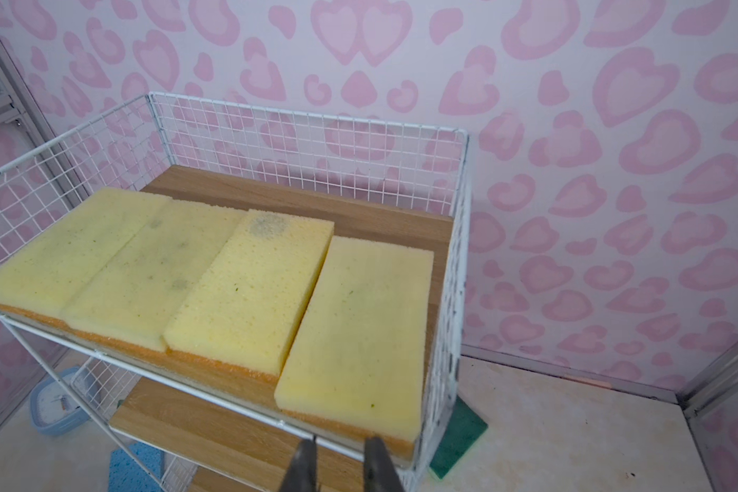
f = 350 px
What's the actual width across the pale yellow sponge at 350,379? around 6.9 centimeters
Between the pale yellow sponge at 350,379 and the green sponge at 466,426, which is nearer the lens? the pale yellow sponge
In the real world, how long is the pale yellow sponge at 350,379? around 11.3 centimeters
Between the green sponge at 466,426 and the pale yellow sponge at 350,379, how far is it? around 47.9 centimeters
